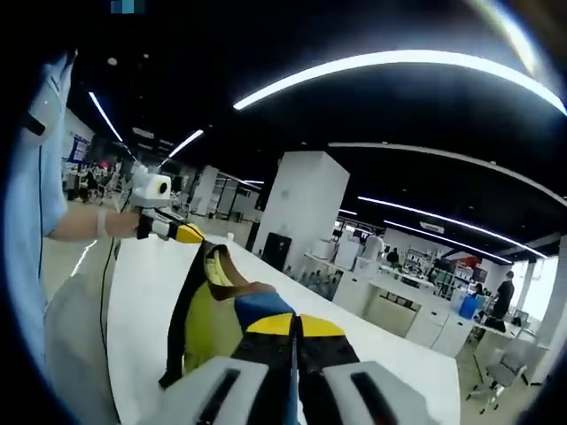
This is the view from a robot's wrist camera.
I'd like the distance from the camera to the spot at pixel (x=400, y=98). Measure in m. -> 1.52
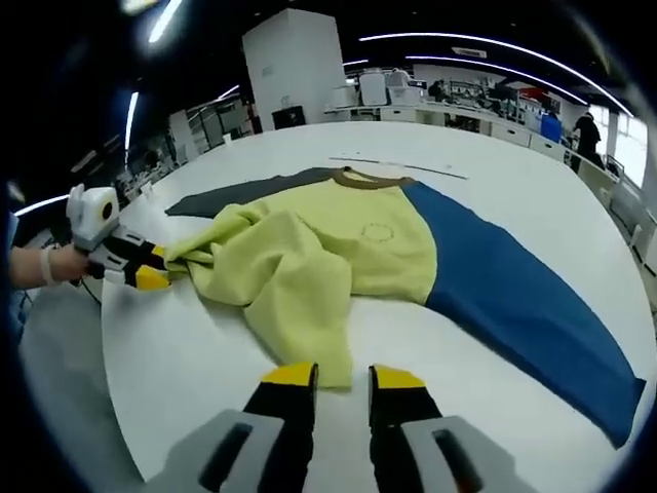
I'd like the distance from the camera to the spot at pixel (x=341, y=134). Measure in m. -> 0.67
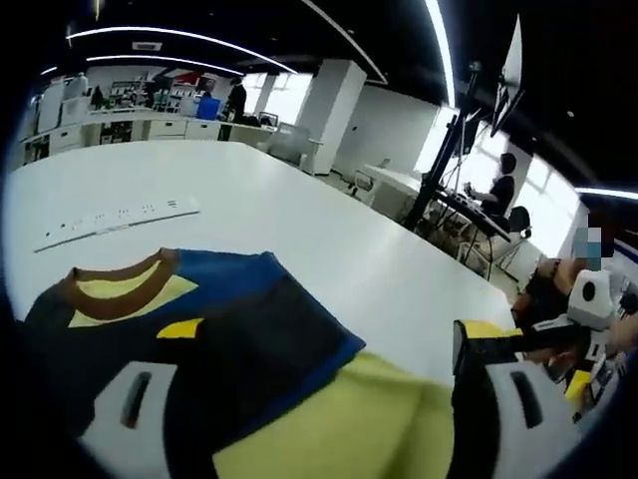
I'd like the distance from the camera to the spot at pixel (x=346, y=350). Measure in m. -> 0.15
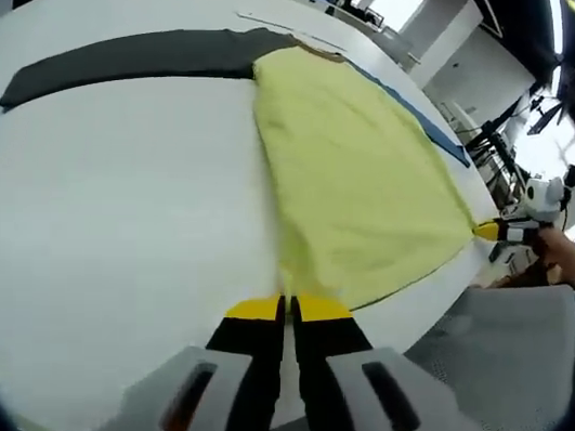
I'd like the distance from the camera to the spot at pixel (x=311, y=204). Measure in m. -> 0.16
